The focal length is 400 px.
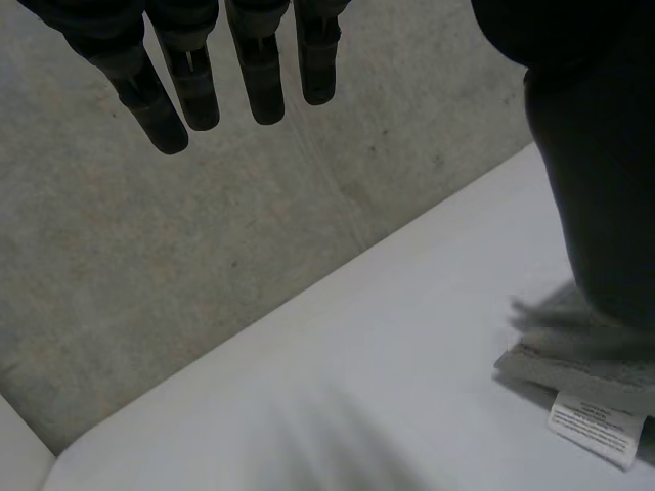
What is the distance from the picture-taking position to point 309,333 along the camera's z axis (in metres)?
0.536

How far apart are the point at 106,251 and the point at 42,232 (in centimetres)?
8.3

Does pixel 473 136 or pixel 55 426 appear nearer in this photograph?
pixel 55 426

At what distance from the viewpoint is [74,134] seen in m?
0.553

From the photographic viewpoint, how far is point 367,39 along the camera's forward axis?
2.260 feet

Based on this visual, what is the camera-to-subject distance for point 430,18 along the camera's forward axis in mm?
726

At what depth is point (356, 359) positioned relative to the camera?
0.439 metres

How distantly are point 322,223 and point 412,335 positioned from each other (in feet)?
1.024

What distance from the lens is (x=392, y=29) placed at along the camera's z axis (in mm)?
703

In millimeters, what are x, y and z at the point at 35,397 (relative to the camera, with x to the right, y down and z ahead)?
(-415, 210, 563)

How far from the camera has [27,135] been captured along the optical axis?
1.753 feet

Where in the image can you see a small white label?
(599, 423)

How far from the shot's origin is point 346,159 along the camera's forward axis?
695 mm

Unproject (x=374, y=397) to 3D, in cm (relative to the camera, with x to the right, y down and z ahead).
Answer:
(4.3, 13.9, 37.6)

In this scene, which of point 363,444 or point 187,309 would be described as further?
point 187,309

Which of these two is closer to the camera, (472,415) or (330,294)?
(472,415)

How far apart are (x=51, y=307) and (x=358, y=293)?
0.434 meters

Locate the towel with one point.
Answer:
(558, 367)

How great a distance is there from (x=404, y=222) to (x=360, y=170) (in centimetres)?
12.8
